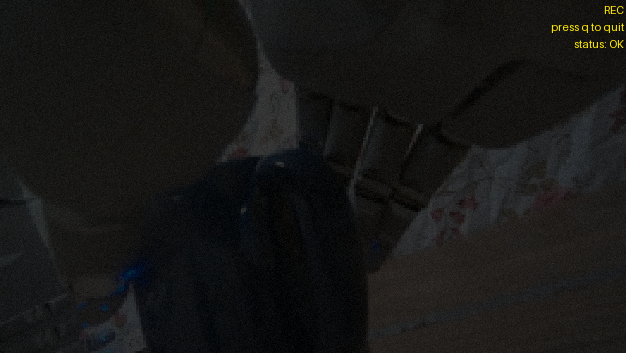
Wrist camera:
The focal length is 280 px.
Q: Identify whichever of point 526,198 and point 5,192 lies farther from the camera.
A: point 5,192
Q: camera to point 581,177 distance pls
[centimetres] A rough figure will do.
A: 40
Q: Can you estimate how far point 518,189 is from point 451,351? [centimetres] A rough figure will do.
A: 35
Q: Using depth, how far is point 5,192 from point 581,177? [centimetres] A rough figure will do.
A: 233
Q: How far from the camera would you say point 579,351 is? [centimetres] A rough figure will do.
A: 15
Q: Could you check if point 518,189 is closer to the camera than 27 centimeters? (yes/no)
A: No.
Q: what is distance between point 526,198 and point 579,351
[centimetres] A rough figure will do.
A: 35
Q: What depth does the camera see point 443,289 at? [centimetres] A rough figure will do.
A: 29
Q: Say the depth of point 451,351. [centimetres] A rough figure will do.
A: 19
